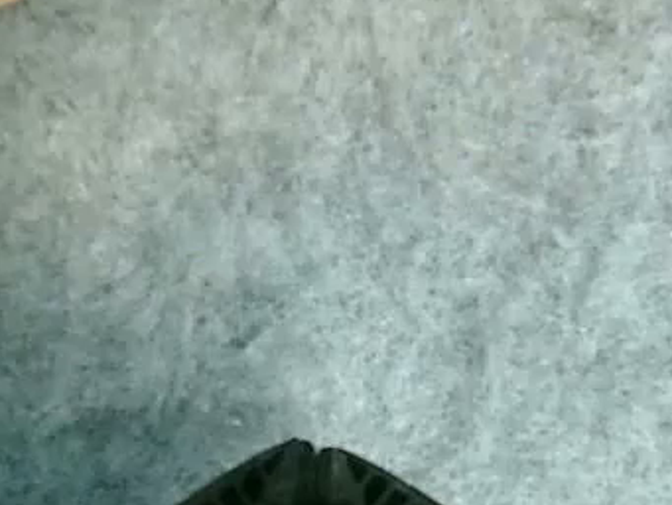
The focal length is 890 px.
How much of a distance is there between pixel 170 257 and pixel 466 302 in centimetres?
4.8

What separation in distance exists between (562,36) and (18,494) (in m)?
0.115

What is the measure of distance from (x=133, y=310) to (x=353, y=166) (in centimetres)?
4.2

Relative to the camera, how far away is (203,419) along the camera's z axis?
13.9 centimetres

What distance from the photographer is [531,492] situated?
0.136m

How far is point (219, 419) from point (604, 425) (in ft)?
0.200

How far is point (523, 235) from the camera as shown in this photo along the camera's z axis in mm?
145

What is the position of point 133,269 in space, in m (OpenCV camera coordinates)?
(-0.032, 0.003, 0.144)

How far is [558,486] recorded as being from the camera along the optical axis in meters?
0.137

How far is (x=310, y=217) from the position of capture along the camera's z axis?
0.478 feet

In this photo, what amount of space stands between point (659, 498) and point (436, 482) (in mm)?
35

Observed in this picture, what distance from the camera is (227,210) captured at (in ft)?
0.479

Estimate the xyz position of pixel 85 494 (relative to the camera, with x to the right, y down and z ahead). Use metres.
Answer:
(-0.038, 0.037, 0.137)

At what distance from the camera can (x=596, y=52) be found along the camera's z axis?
0.151m

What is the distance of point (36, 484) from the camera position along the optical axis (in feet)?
0.451

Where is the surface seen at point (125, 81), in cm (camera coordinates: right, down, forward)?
(-3.5, -2.8, 15.0)

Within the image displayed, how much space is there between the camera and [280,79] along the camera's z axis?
0.493ft
